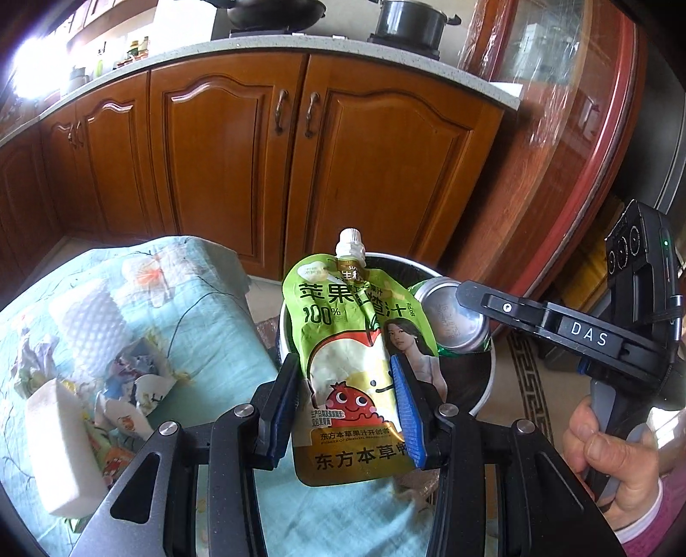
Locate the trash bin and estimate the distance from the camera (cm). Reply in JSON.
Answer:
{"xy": [485, 388], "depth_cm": 20.6}

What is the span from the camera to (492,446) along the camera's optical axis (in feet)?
0.215

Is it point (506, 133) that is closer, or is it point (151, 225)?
point (506, 133)

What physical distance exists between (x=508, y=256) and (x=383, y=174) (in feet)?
1.233

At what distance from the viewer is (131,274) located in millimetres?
242

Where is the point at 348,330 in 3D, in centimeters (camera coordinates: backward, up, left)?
(-12.7, -1.8, -0.2)

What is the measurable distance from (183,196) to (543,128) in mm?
986

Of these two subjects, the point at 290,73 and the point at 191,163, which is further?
the point at 191,163

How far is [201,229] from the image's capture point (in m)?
0.744

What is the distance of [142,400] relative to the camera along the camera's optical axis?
0.140 metres

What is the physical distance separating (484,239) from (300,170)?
1.729 ft

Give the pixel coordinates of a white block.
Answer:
(60, 444)

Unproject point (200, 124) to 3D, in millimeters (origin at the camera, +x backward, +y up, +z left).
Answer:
(-511, 425, 366)

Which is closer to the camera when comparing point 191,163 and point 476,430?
point 476,430

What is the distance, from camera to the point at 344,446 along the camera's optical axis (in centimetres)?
9.5

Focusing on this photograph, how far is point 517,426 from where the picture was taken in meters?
0.067

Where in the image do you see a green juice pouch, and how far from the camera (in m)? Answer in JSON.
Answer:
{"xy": [356, 339], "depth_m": 0.124}

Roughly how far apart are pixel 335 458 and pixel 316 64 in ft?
2.082

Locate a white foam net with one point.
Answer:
[92, 328]

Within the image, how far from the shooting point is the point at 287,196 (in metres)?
0.652

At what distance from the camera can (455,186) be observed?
585 mm
